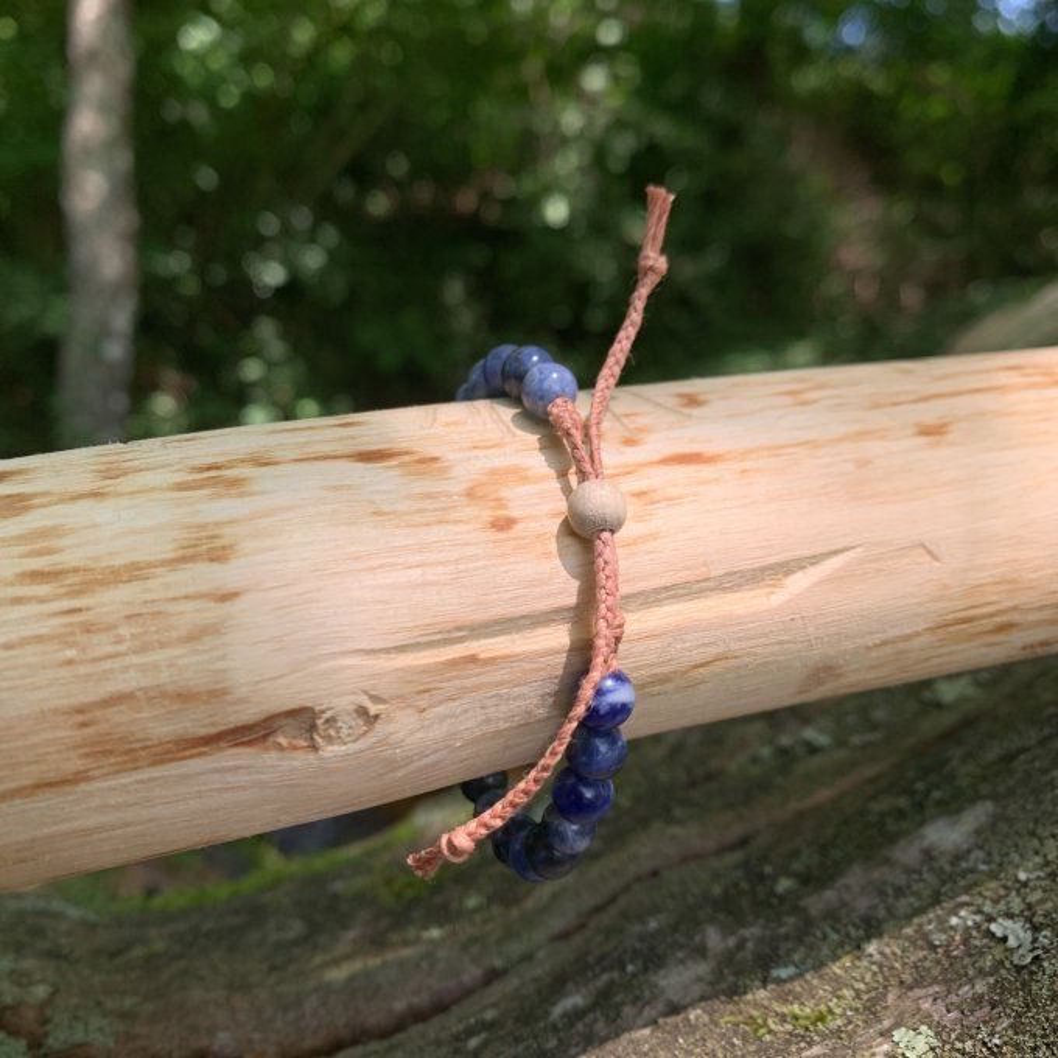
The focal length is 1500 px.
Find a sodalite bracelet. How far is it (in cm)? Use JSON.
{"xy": [604, 677], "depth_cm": 19.2}
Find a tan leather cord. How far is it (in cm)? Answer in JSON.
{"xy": [604, 556], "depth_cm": 18.9}
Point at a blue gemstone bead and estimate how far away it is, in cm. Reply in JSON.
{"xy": [581, 797], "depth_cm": 20.1}
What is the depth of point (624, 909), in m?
0.26
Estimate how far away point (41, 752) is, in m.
0.17
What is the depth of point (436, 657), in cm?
18.7
